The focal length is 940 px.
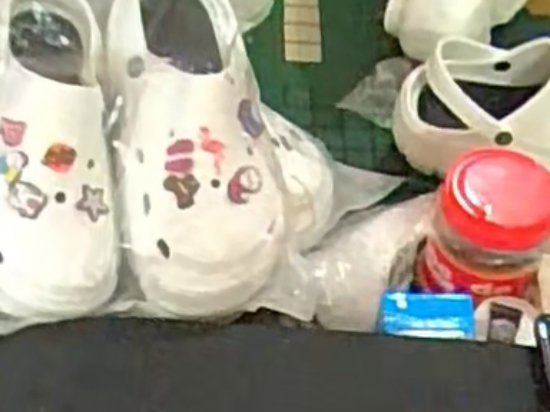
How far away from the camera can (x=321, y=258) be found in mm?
731

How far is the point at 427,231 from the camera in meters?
0.760

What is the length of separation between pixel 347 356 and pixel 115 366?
16.0 cm

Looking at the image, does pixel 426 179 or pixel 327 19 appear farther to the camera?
pixel 327 19

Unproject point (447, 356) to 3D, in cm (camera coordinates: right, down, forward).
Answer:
(11.8, 10.3, 65.0)

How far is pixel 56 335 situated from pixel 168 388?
0.086 metres

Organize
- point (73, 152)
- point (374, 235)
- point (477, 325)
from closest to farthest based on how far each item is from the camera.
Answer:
1. point (73, 152)
2. point (477, 325)
3. point (374, 235)

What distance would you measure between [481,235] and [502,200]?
0.112 ft

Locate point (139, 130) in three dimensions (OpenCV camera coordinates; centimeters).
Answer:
(-9.5, -5.3, 65.7)

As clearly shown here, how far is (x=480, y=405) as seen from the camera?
626 millimetres

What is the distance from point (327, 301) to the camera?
2.311 feet

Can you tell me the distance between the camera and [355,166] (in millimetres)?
875

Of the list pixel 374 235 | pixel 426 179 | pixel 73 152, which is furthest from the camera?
pixel 426 179

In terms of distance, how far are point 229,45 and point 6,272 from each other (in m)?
0.225

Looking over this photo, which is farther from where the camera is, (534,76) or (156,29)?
(534,76)

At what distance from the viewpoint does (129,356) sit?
0.647m

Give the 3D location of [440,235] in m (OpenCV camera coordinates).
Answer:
(0.131, 0.023, 0.749)

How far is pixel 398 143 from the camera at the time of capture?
858mm

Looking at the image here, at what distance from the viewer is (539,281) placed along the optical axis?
2.459 feet

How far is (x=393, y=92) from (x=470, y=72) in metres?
0.081

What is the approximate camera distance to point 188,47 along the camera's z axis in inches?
26.42

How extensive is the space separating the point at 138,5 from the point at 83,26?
0.169ft
